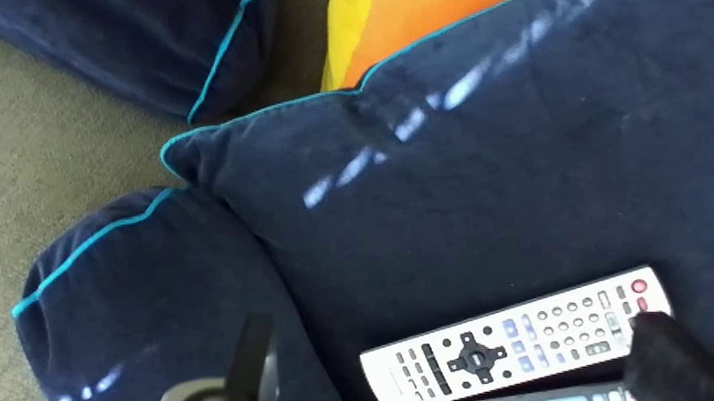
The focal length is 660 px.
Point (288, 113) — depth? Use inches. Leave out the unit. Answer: 17.4
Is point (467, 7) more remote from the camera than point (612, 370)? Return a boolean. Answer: True
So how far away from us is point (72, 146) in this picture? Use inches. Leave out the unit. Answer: 22.2
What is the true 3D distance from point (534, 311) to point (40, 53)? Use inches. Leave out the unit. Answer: 18.7
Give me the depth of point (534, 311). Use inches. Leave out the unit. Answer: 15.4
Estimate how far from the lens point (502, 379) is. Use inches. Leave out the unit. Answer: 16.2
